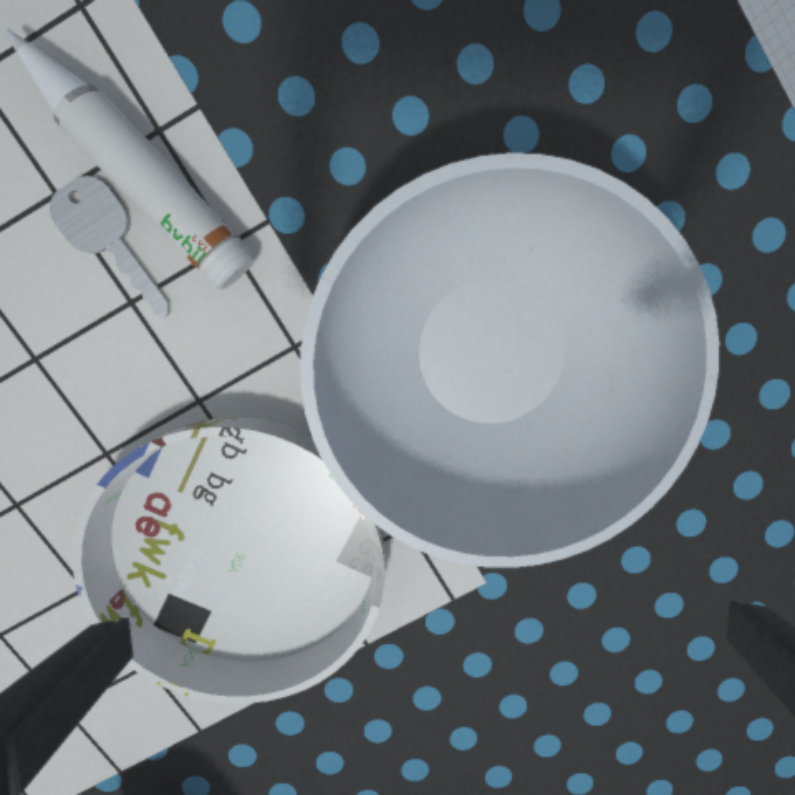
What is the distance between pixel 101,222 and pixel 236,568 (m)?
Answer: 0.13 metres.
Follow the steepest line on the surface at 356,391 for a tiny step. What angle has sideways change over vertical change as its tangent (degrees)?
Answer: 39 degrees.
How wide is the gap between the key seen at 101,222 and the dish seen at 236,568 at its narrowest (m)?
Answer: 0.04 metres.
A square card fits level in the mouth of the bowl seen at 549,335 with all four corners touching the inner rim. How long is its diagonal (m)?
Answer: 0.11 metres.
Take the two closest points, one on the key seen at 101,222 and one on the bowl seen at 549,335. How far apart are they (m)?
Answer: 0.06 metres.
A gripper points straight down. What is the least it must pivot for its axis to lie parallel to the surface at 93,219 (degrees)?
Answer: 90 degrees.
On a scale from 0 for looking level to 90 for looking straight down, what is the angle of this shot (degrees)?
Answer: 76 degrees.
